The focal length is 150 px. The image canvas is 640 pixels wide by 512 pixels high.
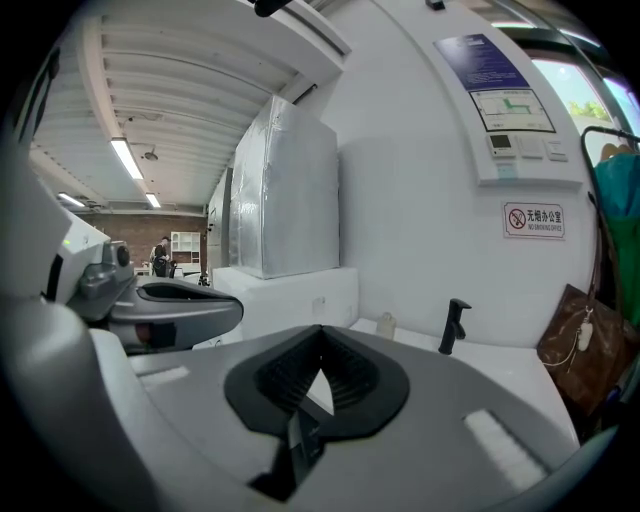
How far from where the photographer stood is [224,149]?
5.746 ft

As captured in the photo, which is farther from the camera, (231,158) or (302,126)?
(231,158)

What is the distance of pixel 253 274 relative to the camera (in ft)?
1.474

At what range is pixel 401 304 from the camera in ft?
1.732

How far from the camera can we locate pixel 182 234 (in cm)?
344.3

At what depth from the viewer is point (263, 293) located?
35.1cm

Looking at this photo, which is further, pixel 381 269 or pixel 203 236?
pixel 203 236

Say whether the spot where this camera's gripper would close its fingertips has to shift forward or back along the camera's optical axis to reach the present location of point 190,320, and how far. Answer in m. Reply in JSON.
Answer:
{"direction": "back", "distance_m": 0.029}

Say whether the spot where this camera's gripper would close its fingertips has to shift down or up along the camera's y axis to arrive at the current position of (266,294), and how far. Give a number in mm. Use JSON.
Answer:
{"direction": "down", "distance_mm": 51}

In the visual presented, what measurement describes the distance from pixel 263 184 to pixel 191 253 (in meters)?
4.844

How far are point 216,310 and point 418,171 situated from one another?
68.1cm

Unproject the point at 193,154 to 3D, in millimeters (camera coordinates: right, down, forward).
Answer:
(-2002, -1534, 1682)

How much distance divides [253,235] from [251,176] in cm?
21.7

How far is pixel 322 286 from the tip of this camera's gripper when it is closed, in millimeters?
390

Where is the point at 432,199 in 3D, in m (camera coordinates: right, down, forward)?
(0.393, -0.189, 0.452)

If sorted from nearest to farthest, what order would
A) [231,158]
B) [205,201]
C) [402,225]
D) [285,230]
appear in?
1. [285,230]
2. [402,225]
3. [231,158]
4. [205,201]

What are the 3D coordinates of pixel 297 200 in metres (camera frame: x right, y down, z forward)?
(-0.081, -0.174, 0.483)

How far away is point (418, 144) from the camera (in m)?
0.459

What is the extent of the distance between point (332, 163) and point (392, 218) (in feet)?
1.163

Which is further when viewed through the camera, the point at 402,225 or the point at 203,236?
the point at 203,236

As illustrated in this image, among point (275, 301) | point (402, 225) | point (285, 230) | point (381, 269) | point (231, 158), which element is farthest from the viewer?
point (231, 158)

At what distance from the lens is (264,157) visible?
400mm

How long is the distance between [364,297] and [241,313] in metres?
0.593

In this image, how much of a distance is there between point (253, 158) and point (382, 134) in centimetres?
56.1

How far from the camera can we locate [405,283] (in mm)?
521

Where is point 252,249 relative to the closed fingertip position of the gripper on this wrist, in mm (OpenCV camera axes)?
(-209, -63, 341)

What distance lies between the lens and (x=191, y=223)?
3500 mm
